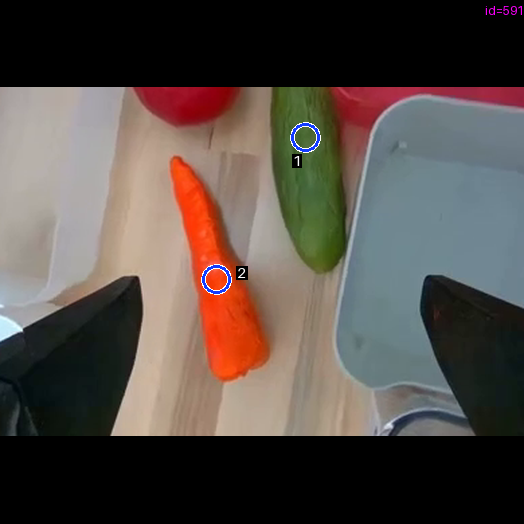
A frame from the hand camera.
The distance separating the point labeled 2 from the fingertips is fifteen centimetres.
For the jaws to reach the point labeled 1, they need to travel three centimetres to the right, two centimetres up and fifteen centimetres forward.
